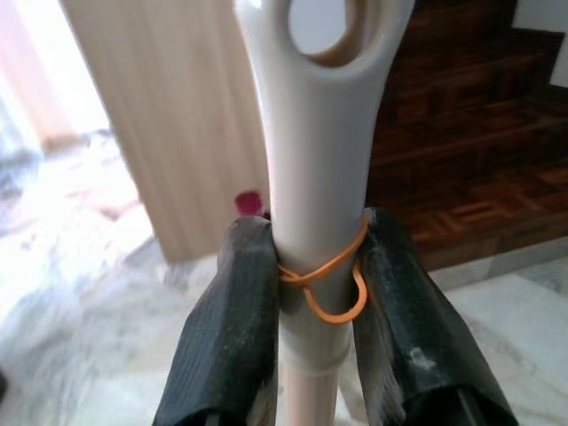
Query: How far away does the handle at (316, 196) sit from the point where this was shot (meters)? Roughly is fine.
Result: 0.07
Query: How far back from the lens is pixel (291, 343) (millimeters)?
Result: 94
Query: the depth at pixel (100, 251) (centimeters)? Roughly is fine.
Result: 154
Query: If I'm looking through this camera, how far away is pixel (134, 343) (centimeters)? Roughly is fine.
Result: 109
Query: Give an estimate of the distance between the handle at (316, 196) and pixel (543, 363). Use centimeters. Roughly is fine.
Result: 110
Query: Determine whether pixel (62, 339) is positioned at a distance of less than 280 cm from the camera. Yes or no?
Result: yes
